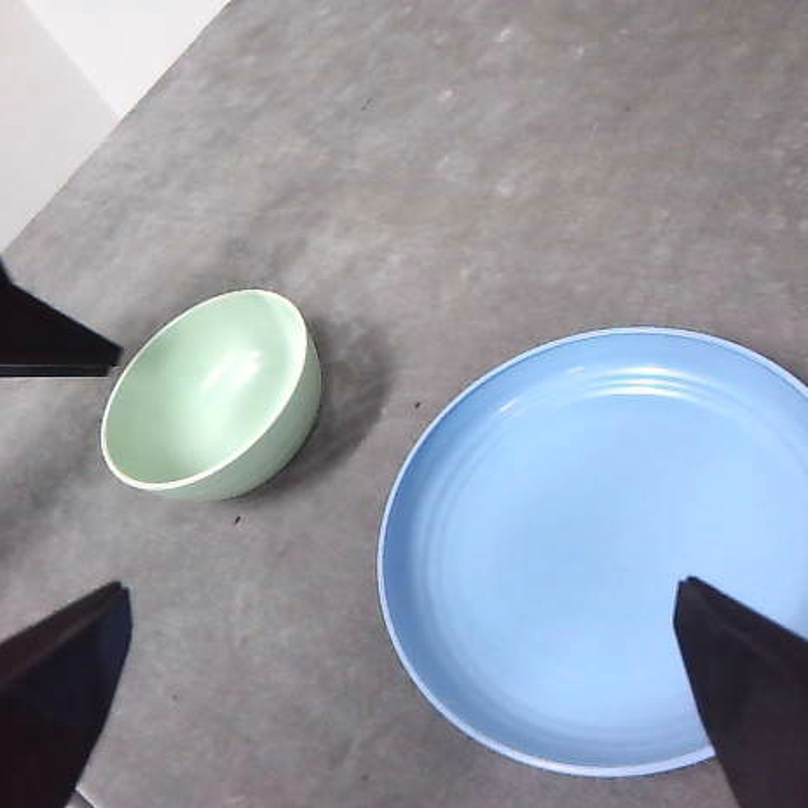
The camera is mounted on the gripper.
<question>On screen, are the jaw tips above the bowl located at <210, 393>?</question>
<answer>no</answer>
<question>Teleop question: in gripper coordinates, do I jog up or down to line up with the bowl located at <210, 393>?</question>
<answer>down</answer>
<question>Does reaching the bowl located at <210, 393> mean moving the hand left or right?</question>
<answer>left</answer>
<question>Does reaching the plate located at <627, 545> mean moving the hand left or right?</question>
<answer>right</answer>
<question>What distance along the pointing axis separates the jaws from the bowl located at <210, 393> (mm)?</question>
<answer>approximately 378 mm</answer>
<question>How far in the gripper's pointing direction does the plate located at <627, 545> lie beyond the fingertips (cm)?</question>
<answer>approximately 19.3 cm</answer>
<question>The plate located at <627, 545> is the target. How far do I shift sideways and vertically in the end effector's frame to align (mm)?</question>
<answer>97 mm right; 104 mm down</answer>
